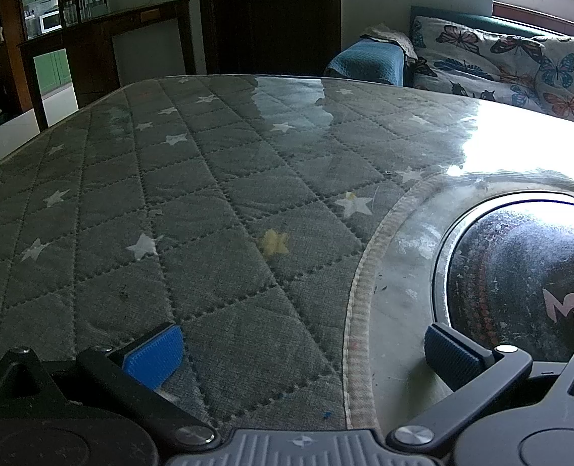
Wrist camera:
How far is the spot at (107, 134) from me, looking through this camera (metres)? 0.374 metres
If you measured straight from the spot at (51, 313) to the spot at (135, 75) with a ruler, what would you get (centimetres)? 259.0 centimetres
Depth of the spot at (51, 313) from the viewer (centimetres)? 17.5 centimetres
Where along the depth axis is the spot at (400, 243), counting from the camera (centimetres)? 20.9 centimetres
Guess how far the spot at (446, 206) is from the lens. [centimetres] 23.8 centimetres
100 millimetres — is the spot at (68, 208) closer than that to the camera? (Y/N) N
